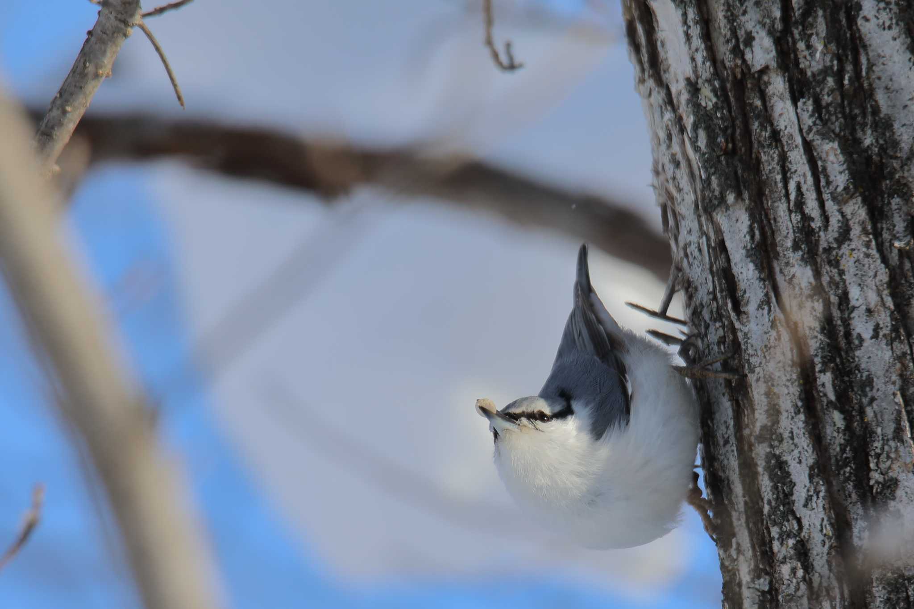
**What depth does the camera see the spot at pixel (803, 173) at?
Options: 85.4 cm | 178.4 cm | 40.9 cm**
40.9 cm

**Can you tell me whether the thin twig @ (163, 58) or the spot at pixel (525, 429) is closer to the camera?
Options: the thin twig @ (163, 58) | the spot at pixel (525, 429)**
the thin twig @ (163, 58)

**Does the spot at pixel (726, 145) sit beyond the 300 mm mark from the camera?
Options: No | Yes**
Yes

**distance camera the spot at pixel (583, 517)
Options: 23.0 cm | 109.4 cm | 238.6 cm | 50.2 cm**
50.2 cm

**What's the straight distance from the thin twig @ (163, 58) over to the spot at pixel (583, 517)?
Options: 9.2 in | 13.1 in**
9.2 in

